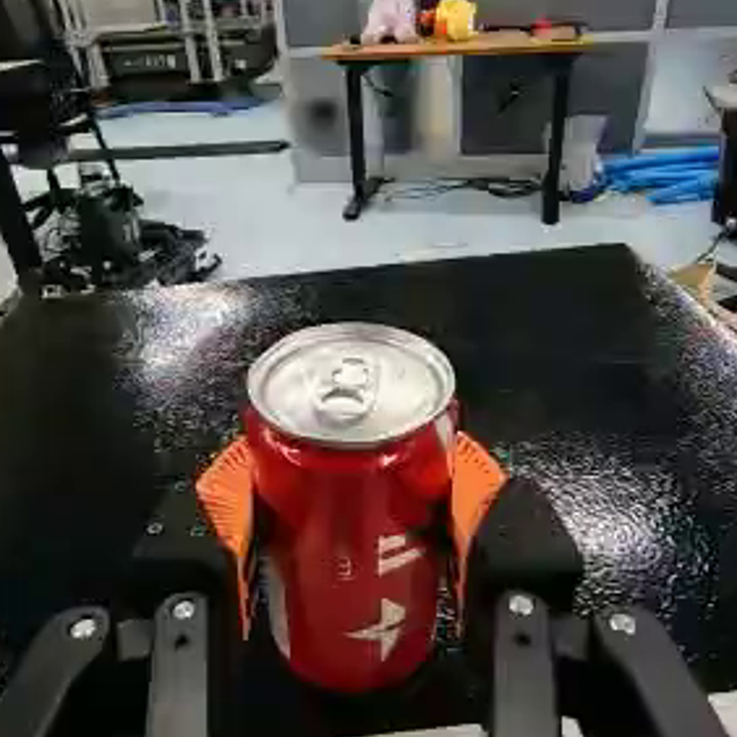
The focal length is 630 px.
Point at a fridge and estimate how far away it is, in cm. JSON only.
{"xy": [662, 390], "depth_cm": 32.4}
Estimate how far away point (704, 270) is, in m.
1.550
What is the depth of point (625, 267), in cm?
44.5
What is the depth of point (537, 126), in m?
2.969
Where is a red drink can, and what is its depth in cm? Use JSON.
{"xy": [361, 524], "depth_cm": 16.5}
